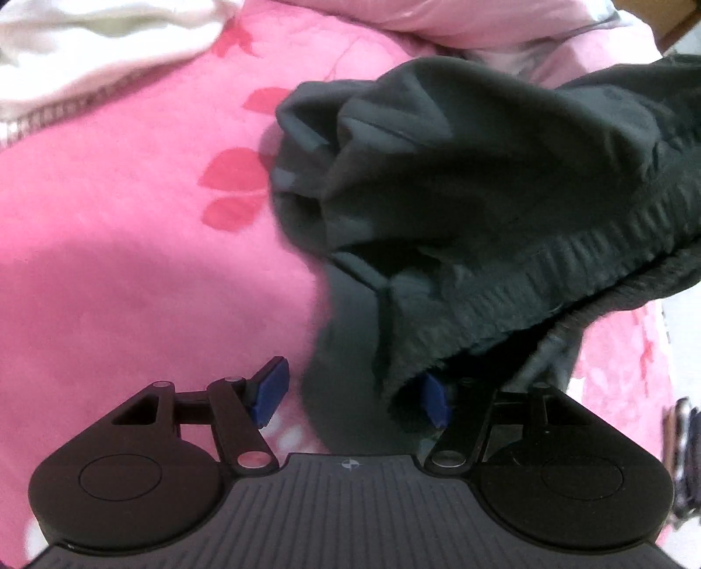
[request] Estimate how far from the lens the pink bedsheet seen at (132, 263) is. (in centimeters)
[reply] 15.0 centimeters.
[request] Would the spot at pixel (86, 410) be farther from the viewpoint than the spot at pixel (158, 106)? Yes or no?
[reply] No.
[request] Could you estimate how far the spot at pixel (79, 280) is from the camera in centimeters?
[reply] 13.2 centimeters.
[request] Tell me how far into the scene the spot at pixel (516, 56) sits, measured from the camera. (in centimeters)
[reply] 31.0 centimeters.
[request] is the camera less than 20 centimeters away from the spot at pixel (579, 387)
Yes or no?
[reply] No.
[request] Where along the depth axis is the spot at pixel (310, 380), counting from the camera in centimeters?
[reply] 17.3 centimeters.
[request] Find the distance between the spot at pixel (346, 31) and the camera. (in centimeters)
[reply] 34.8 centimeters.
